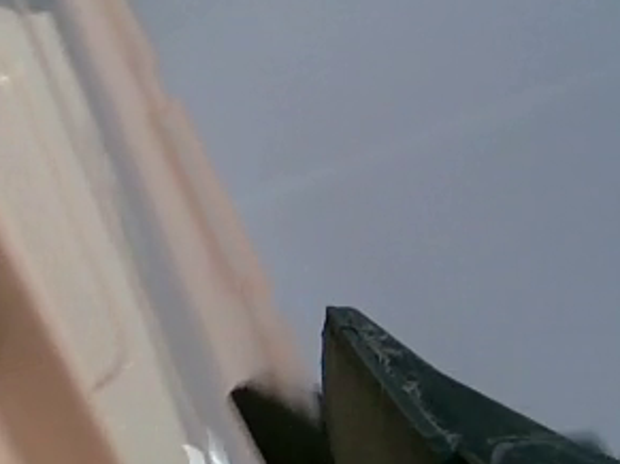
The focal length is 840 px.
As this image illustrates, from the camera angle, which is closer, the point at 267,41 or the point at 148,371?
the point at 148,371

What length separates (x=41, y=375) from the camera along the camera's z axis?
24.9 centimetres

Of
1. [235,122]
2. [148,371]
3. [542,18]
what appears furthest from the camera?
[235,122]

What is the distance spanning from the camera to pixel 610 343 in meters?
0.641

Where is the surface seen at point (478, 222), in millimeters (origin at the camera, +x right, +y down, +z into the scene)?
(125, -7, 664)

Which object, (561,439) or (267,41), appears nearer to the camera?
(561,439)

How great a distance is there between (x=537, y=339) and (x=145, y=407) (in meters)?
0.347

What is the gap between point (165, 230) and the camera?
762 millimetres

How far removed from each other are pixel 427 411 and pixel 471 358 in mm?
596

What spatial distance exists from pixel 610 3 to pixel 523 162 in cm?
12.3

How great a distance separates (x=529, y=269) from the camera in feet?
2.148

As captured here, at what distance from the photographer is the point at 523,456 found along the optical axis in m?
0.084

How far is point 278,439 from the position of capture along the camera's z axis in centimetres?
28.8

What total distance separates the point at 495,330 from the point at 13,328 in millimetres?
484

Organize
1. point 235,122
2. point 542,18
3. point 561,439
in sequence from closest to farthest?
1. point 561,439
2. point 542,18
3. point 235,122

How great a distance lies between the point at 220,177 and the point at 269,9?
15.0 cm

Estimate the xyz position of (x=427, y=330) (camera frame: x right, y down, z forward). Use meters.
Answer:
(0.090, 0.079, 0.688)

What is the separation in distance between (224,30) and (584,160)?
30.7 centimetres

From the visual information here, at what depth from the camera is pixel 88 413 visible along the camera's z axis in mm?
251

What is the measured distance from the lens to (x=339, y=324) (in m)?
0.133

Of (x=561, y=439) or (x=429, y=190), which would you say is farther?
(x=429, y=190)

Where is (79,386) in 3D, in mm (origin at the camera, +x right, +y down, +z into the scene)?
(-70, 47, 248)

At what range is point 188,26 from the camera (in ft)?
2.403
